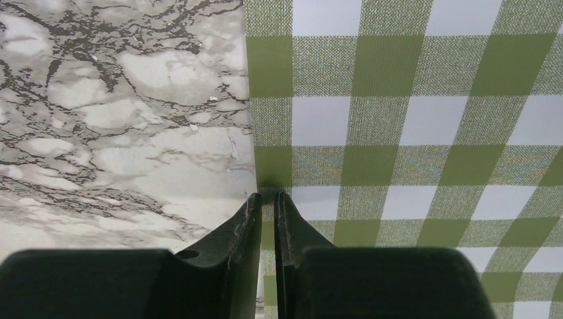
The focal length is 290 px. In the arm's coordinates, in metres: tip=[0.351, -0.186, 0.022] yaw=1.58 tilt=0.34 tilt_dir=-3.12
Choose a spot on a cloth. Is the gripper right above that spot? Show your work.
Cloth: at (407, 88)
Spot straight below the gripper: (270, 194)
Offset right in the picture ≈ 0.059 m
Offset up in the picture ≈ 0.057 m
Picture right, in the arm's axes = (cos(yaw), sin(yaw)) = (cos(1.58), sin(1.58)) = (-0.009, 1.000)
Picture up, in the arm's axes = (-sin(yaw), cos(yaw)) = (-1.000, -0.009)
Move = offset right × picture right + offset up × picture up = 0.059 × (-0.009, 1.000) + 0.057 × (-1.000, -0.009) = (-0.058, 0.058) m
Goal = tip + move = (0.351, -0.186) + (-0.058, 0.058) = (0.293, -0.128) m
Length of the move = √((-0.058)² + 0.058²) = 0.082 m
Lined up (within 0.02 m)? 0.082 ≥ 0.02, so no
